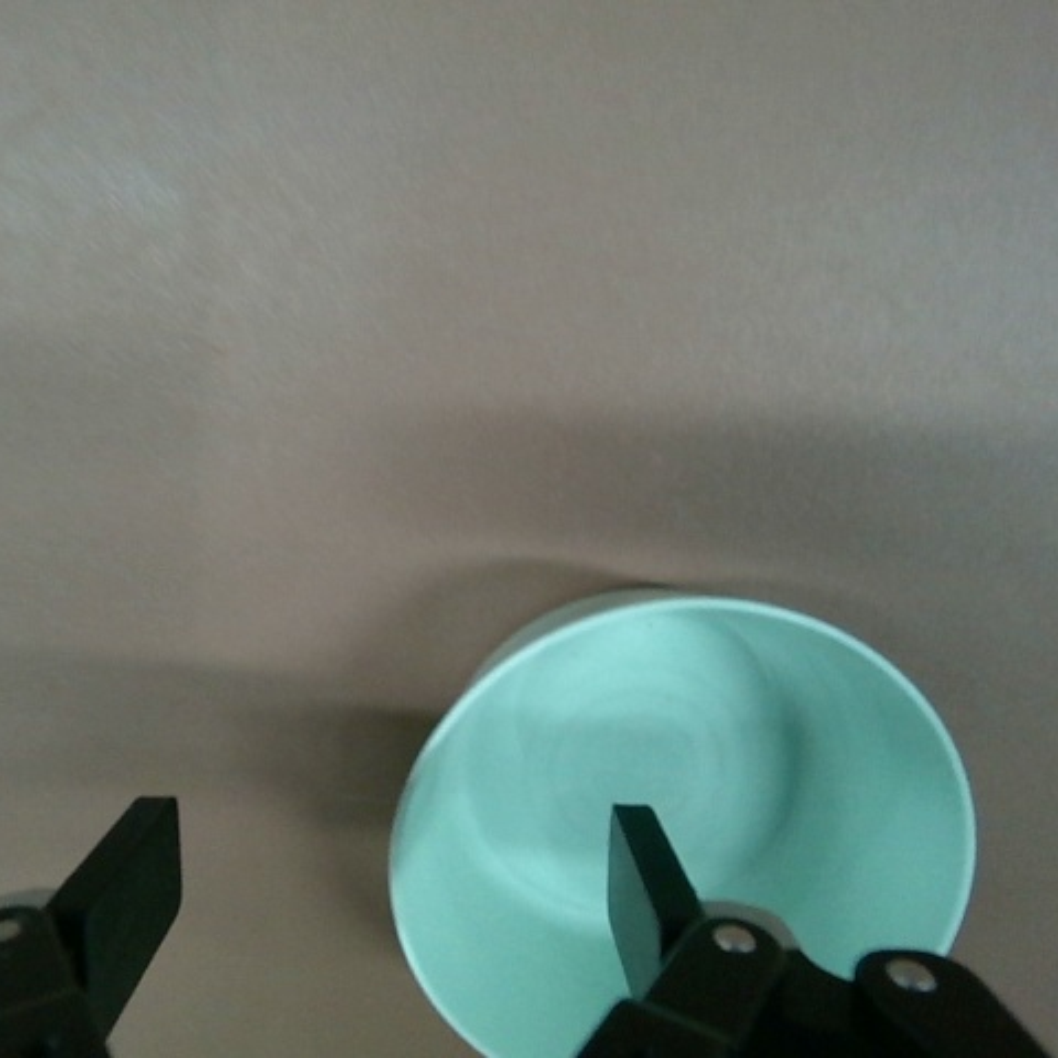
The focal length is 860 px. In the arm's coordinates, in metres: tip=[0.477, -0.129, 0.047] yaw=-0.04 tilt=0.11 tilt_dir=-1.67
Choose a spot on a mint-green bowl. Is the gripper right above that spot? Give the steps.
Mint-green bowl: pixel (801, 772)
Where the gripper would land: (397, 832)
Gap right in the image ~ 0.098 m
Gap up in the image ~ -0.007 m (as if seen from straight overhead; perspective puts the point's pixel above the landing spot)
Image right, in the arm's axes = (cos(yaw), sin(yaw)) = (cos(-0.04), sin(-0.04)) = (0.999, -0.040)
Image up, in the arm's axes = (-sin(yaw), cos(yaw)) = (0.040, 0.999)
Move = gap right * image right + gap up * image up = 0.098 * (0.999, -0.040) + (-0.007) * (0.040, 0.999) = (0.098, -0.011) m
Goal = tip + move = (0.477, -0.129) + (0.098, -0.011) = (0.575, -0.140) m
Length of the move = sqrt(0.098**2 + (-0.011)**2) = 0.099 m
Lined up (within 0.02 m)? 0.099 >= 0.02, so no
